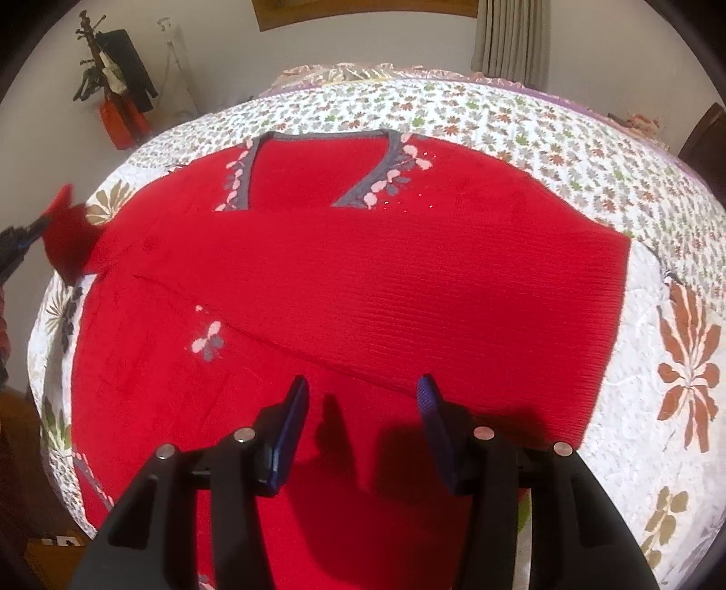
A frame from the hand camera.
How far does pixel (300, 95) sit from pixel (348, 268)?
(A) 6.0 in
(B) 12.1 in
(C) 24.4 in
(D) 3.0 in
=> B
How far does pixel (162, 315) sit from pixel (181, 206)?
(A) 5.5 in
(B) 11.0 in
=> A
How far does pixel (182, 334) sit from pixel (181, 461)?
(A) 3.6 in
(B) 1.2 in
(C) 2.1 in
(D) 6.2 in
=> D
